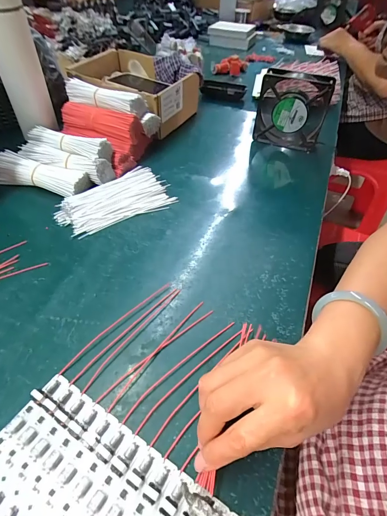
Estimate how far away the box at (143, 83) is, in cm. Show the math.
Edge pixels: (66, 69), (197, 109)
Actual size ≈ 27.7 cm
Size in the image = sqrt((197 - 66)^2 + (109 - 69)^2) = 137 px
Focal length ≈ 300 px
Depth = focal length * actual size / size in the image = 300 * 27.7 / 137 = 60.7 cm
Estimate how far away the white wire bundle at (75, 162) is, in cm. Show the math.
Edge pixels: (23, 145), (114, 179)
Actual size ≈ 15.4 cm
Size in the image = sqrt((114 - 23)^2 + (179 - 145)^2) = 97 px
Depth = focal length * actual size / size in the image = 300 * 15.4 / 97 = 47.6 cm
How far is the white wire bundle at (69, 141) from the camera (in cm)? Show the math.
Edge pixels: (27, 133), (113, 151)
Actual size ≈ 14.0 cm
Size in the image = sqrt((113 - 27)^2 + (151 - 133)^2) = 88 px
Depth = focal length * actual size / size in the image = 300 * 14.0 / 88 = 47.7 cm
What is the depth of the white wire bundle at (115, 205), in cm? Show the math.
Edge pixels: (59, 225), (162, 181)
Actual size ≈ 16.4 cm
Size in the image = sqrt((162 - 59)^2 + (225 - 181)^2) = 112 px
Depth = focal length * actual size / size in the image = 300 * 16.4 / 112 = 43.9 cm
